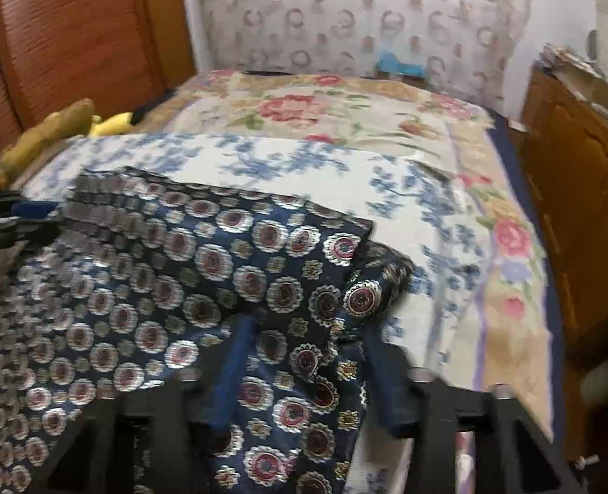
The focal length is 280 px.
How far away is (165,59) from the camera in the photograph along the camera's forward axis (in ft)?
3.616

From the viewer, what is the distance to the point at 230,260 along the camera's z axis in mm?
123

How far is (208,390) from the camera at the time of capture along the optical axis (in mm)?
67

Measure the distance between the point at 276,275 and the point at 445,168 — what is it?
70.7 cm

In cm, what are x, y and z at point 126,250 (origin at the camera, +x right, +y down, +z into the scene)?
(-10.1, 0.2, 13.9)

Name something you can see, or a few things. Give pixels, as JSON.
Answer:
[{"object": "yellow pillow", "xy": [48, 131]}]

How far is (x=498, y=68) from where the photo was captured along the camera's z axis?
1212 mm

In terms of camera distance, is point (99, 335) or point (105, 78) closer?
point (99, 335)

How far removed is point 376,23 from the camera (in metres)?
1.353

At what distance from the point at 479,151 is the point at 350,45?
51.63 inches

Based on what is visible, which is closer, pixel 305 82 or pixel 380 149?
pixel 380 149

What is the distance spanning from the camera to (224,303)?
0.401ft

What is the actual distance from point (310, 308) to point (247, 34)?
7.338 feet

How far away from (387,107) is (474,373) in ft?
3.052

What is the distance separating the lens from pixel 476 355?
0.353 m

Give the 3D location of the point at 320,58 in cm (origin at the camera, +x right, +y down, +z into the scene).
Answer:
(11.7, -130.5, 165.2)

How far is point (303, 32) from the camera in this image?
5.011ft

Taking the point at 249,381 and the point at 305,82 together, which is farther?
the point at 305,82
